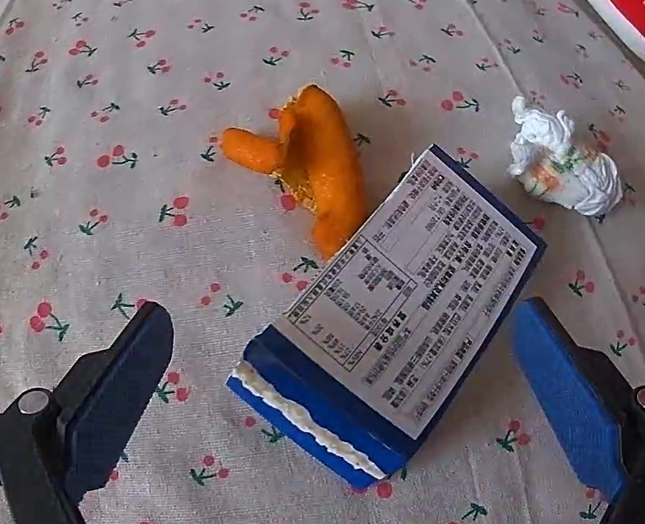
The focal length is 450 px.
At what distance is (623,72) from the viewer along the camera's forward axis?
222 millimetres

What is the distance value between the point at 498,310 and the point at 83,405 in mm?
120

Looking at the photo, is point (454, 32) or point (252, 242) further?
point (454, 32)

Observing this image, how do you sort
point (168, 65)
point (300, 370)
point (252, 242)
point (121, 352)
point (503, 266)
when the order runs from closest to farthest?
point (121, 352)
point (300, 370)
point (503, 266)
point (252, 242)
point (168, 65)

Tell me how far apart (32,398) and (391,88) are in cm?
18.7

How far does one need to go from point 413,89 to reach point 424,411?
144mm

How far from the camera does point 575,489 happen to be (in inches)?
5.07

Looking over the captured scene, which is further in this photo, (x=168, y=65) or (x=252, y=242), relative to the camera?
(x=168, y=65)

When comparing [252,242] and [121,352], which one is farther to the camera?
[252,242]

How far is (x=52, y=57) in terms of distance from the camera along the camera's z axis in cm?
19.9

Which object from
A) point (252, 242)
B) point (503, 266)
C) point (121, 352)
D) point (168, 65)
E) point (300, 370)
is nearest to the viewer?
point (121, 352)

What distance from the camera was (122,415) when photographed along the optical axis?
0.285 feet

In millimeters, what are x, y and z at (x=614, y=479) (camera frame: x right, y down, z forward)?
(49, 40, 60)

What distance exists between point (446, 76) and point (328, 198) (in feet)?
0.32

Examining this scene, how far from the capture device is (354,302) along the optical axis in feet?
0.43

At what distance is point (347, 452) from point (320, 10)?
0.21m

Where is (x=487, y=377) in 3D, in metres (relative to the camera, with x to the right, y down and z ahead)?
(0.056, 0.042, 0.146)

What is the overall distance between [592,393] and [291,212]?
4.87 inches

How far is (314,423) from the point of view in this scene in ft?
0.41

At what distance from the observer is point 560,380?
0.281ft

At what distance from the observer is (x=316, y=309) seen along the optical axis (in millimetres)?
127

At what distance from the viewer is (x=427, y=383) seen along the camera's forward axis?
5.03 inches

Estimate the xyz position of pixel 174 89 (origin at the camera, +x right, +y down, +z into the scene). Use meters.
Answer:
(-0.071, -0.078, 0.193)
